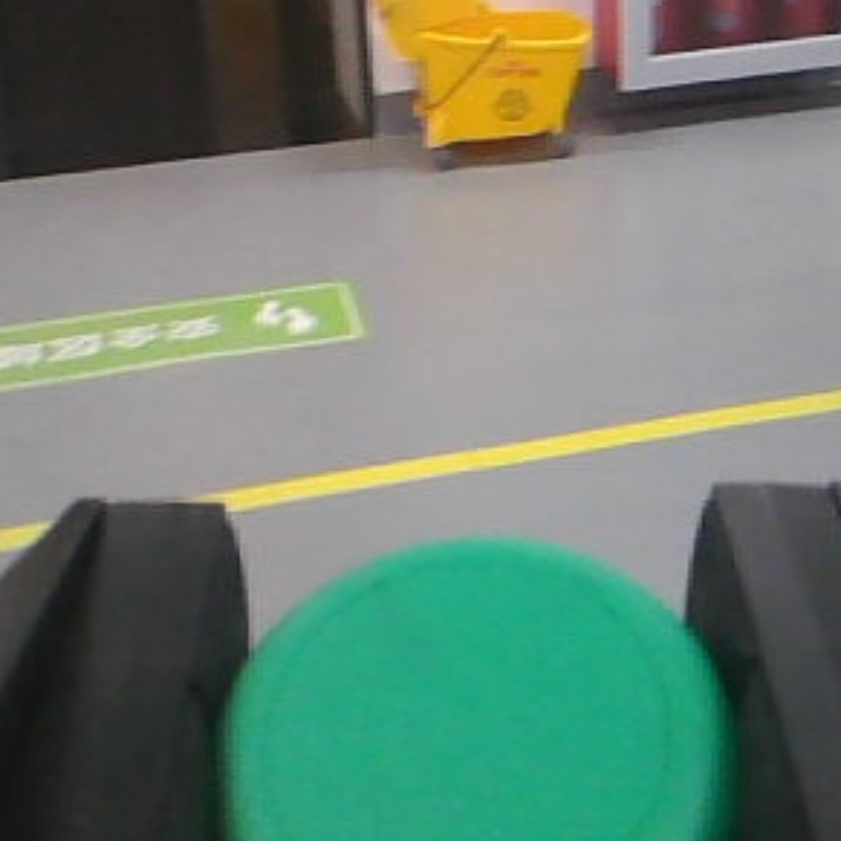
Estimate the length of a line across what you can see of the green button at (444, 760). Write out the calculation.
True size ≈ 3.2 cm
Edge pixels: (223, 760), (729, 760)
Apparent size = 729 − 223 = 506 px
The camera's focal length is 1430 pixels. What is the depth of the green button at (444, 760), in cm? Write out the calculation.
Distance from the camera = focal length × true size ÷ apparent size = 1430 × 3.2 ÷ 506 = 9.0 cm
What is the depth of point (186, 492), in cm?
212.5
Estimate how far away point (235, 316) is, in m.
2.71
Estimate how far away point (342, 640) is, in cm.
9.9
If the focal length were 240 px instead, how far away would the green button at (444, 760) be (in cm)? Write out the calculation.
Distance from the camera = focal length × true size ÷ apparent size = 240 × 3.2 ÷ 506 = 1.5 cm
